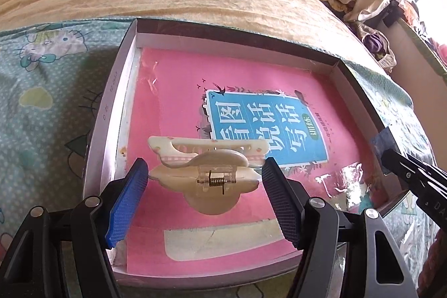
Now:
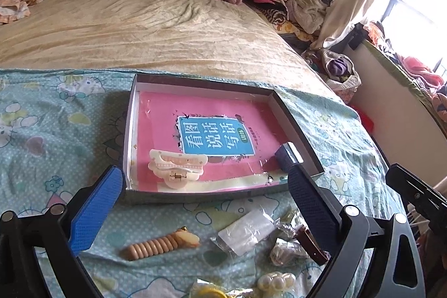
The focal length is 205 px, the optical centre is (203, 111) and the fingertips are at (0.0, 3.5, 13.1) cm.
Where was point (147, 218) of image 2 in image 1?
out of view
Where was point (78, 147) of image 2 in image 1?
[24, 153]
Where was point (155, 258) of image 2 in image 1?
out of view
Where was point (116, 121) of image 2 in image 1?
[94, 100]
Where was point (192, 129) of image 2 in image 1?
[232, 114]
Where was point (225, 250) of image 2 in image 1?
out of view
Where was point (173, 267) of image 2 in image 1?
out of view
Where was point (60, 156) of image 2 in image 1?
[0, 167]
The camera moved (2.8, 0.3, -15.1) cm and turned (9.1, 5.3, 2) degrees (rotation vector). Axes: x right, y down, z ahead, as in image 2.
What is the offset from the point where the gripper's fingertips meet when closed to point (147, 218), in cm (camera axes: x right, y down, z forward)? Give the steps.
Match in image 1: out of view, so can't triangulate
Estimated depth ≈ 20.8 cm
Right of the camera ≈ -6.4 cm
Down from the camera ≈ 12.3 cm
From the fingertips = (right, down, depth) − fingertips = (-6.4, 12.3, 20.8) − (0.0, 3.5, 13.1) = (-6.4, 8.8, 7.7) cm
Between the fingers? no
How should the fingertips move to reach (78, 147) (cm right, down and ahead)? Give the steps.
Match in image 1: (24, 153)
Lens distortion: too large to triangulate
Estimated depth ≈ 24.2 cm
Right of the camera ≈ -17.2 cm
Down from the camera ≈ 4.9 cm
From the fingertips = (right, down, depth) − fingertips = (-17.2, 4.9, 24.2) − (0.0, 3.5, 13.1) = (-17.2, 1.4, 11.1) cm
Between the fingers? no
